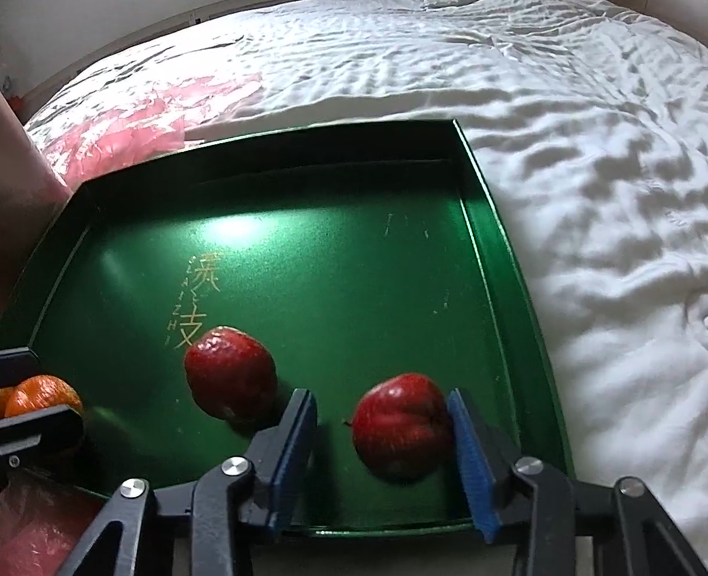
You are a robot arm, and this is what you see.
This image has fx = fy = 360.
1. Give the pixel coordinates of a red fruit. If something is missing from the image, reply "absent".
<401, 427>
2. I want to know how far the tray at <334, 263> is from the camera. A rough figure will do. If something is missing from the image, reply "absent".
181 mm
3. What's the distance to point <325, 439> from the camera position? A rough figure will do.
125 mm
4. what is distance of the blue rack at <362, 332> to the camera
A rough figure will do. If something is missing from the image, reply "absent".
absent
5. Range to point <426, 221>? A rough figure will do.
194 mm
